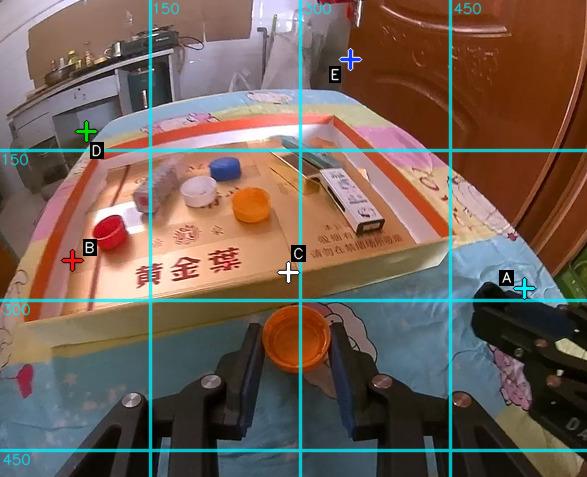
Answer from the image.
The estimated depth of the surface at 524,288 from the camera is 174 millimetres.
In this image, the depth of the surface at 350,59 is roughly 856 millimetres.
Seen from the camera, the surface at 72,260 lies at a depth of 166 millimetres.
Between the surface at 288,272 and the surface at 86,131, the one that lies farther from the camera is the surface at 86,131.
